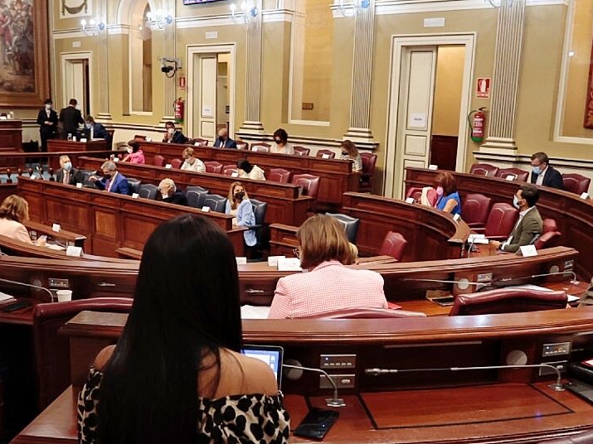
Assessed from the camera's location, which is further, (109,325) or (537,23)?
(537,23)

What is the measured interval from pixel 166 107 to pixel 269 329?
536 inches

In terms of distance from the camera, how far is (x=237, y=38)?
1335cm

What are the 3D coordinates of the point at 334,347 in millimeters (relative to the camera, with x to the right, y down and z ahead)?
(129, 424, 2151)

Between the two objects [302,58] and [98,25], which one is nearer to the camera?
[302,58]

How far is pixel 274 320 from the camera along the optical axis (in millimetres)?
2289

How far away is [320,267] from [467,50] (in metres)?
8.40

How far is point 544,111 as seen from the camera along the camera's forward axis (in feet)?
31.0

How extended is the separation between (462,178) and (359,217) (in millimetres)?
2017

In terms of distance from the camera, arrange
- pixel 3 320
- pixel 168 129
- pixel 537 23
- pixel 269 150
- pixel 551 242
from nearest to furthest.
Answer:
1. pixel 3 320
2. pixel 551 242
3. pixel 537 23
4. pixel 269 150
5. pixel 168 129

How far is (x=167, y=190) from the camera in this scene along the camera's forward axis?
297 inches

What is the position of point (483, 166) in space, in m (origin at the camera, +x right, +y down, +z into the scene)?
(2.67, -0.77, 9.27)

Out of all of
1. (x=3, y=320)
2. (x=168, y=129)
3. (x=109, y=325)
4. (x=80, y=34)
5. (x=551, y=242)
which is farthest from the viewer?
(x=80, y=34)

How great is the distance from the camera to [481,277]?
3675 mm

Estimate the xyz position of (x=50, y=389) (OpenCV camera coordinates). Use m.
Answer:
(-0.97, 0.67, 2.55)

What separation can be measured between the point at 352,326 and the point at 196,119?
42.4 feet

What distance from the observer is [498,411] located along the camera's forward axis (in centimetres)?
205

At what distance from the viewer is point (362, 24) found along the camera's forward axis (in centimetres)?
1135

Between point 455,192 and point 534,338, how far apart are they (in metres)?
4.77

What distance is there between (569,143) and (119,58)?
10852 mm

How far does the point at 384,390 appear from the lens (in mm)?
2213

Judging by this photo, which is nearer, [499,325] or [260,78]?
[499,325]

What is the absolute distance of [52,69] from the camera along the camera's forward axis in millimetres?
17366
